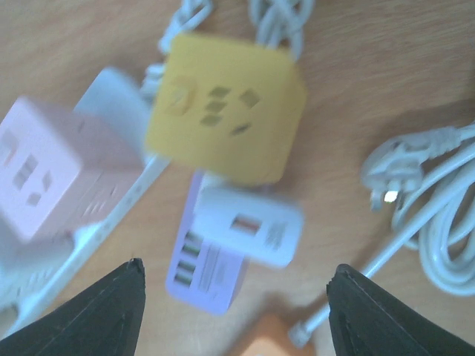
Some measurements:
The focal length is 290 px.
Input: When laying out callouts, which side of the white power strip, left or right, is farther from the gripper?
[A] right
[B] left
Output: B
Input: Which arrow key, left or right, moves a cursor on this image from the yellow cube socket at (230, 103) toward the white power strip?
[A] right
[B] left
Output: B
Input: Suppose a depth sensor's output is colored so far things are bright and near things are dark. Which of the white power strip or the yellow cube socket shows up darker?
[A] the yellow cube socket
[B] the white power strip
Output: A
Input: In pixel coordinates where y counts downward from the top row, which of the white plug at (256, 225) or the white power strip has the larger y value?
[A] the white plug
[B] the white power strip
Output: A
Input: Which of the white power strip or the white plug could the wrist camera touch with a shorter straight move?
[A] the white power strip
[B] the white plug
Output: B
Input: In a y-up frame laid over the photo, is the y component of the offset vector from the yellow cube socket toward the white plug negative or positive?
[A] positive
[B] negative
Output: B
